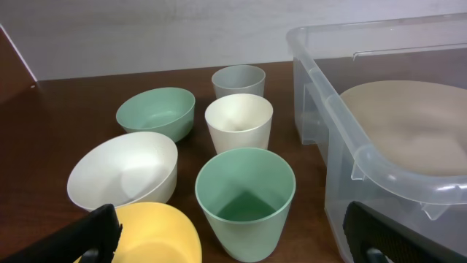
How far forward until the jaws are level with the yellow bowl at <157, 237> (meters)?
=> Something like 0.092 m.
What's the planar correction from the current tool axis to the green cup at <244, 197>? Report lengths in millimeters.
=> Move 11 mm right and 96 mm down.
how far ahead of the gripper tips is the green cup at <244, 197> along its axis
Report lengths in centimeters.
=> The green cup at <244, 197> is 12.0 cm ahead.
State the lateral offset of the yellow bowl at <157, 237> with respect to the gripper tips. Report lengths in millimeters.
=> About 75 mm left.
